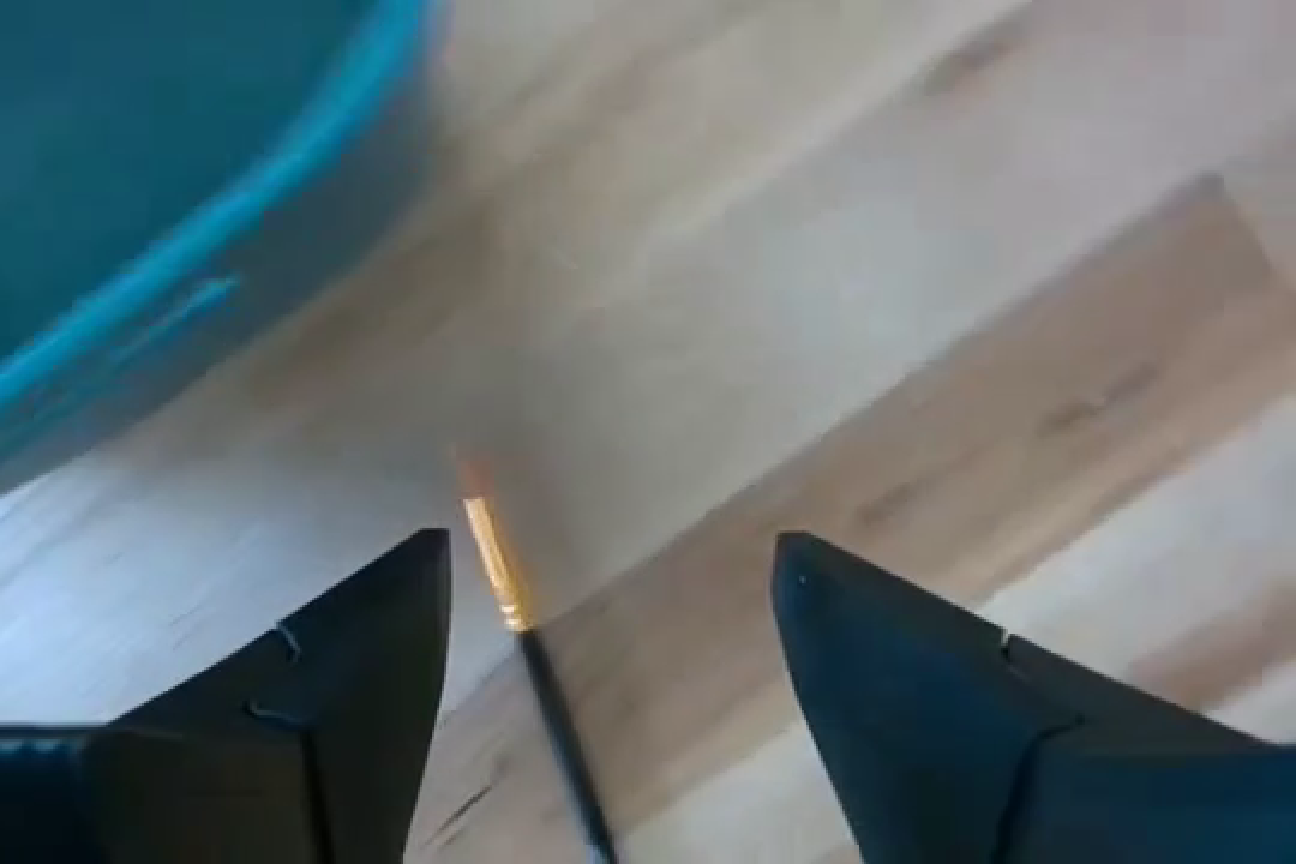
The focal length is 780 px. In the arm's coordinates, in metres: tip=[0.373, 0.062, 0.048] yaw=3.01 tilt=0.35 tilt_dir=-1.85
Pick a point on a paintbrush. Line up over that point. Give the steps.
Paintbrush: at (510, 589)
Going straight down, the gripper lands at: (581, 539)
Error right in the image ≈ -0.014 m
Error up in the image ≈ -0.010 m
Image right, in the arm's axes = (cos(yaw), sin(yaw)) = (cos(3.01), sin(3.01)) = (-0.991, 0.131)
Image up, in the arm's axes = (-sin(yaw), cos(yaw)) = (-0.131, -0.991)
Move = error right × image right + error up × image up = -0.014 × (-0.991, 0.131) + (-0.010) × (-0.131, -0.991) = (0.015, 0.008) m
Goal = tip + move = (0.373, 0.062) + (0.015, 0.008) = (0.388, 0.070) m
Length of the move = √(0.015² + 0.008²) = 0.017 m
Lined up before moving (within 0.02 m)? 0.017 < 0.02, so yes
